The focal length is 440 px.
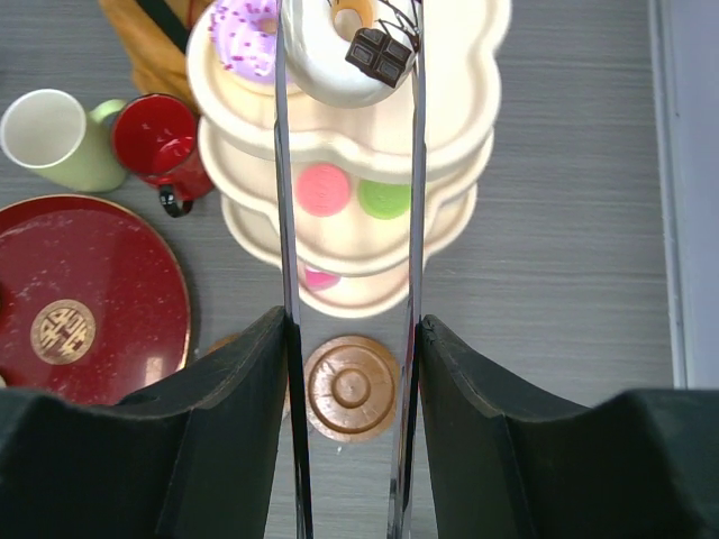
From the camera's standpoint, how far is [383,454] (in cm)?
45.5

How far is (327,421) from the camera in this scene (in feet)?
1.490

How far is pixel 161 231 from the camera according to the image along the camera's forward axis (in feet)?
1.645

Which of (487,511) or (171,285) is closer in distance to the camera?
(487,511)

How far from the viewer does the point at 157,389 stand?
0.081 m

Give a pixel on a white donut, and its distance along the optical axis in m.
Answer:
(338,62), 0.173 m

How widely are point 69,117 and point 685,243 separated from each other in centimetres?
67.5

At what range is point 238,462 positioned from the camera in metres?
0.086

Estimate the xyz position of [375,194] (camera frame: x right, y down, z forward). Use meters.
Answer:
(0.012, -0.060, 0.358)

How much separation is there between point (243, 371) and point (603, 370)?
18.78 inches

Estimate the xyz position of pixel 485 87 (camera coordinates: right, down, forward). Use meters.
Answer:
(0.072, -0.106, 0.254)

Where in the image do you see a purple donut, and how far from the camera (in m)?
(248, 27), 0.229 m

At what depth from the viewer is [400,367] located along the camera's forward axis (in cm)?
46.2

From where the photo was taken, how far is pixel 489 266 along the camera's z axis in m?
0.488

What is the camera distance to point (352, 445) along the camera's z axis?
0.457 metres

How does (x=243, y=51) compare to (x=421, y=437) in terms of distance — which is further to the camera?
(x=421, y=437)

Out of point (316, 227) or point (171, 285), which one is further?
point (171, 285)

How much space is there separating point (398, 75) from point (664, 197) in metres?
0.465

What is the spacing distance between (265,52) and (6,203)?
46.5cm

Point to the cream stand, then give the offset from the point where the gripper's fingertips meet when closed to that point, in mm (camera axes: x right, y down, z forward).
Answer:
(472, 112), offset (67, -108, 102)
